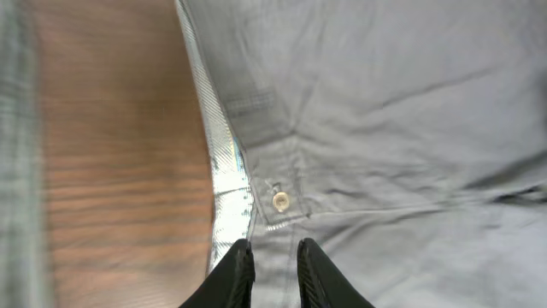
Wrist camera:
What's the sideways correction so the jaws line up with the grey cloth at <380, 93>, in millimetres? Right 112 millimetres
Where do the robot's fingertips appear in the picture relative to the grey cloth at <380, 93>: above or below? Below
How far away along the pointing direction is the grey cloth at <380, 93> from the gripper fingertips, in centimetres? Approx. 22.5 centimetres
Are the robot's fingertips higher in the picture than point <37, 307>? Yes
